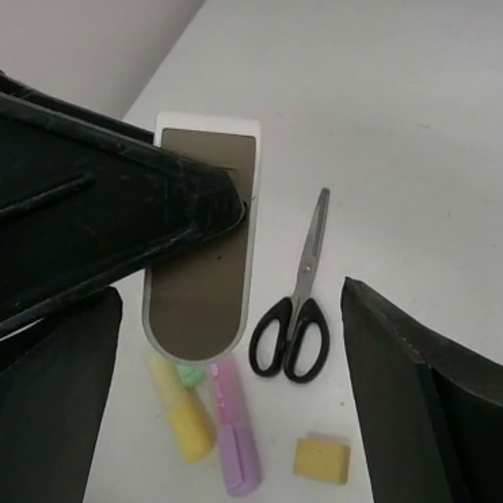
Question: Tell me which way, left or right, the TCP should go for the small yellow-tan eraser at (320, 460).
Answer: Right

Question: Can you tell me the distance from the gripper's fingers to the black-handled scissors at (296, 311)? A rough figure will do. Spell it out.
Answer: Two hundred fifty-six millimetres

Question: Give the along-axis distance from the fingertip plane to the small yellow-tan eraser at (320, 460). A rough figure will do. Spell it out.
Answer: Twenty millimetres

